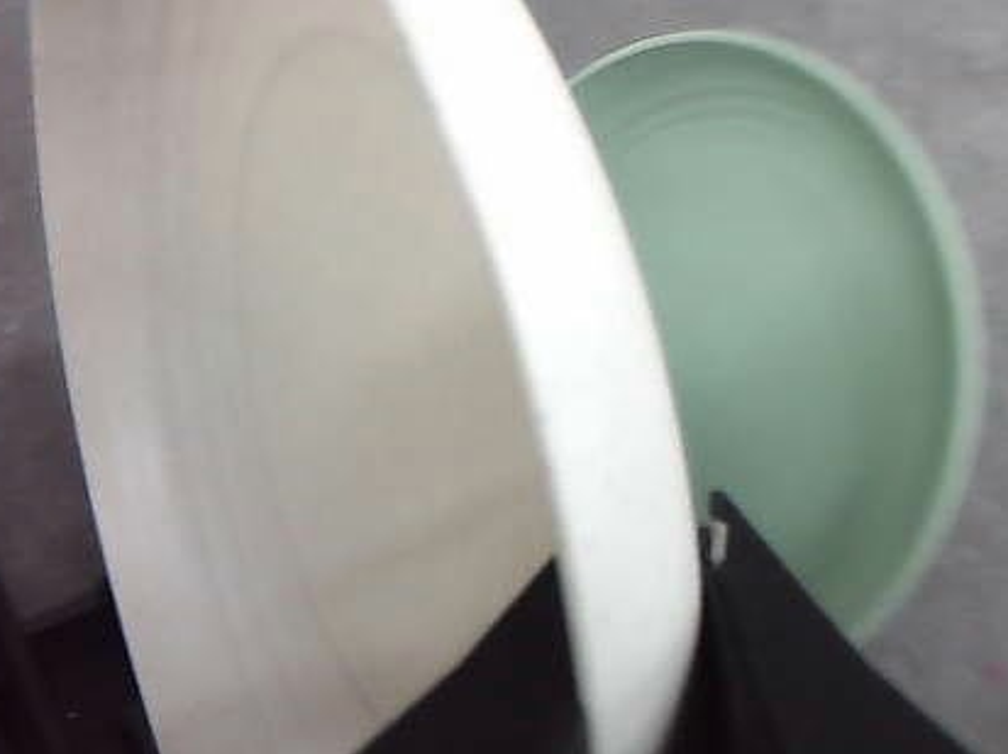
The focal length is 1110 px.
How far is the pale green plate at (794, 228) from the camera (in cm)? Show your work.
True size ≈ 17.4 cm
Opposite edges: (730, 33), (899, 602)
Size in the image = sqrt((899 - 730)^2 + (602 - 33)^2) = 594 px
Depth = focal length * true size / size in the image = 1110 * 17.4 / 594 = 32.5 cm
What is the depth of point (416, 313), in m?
0.156
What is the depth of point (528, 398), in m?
0.072
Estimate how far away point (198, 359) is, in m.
0.225
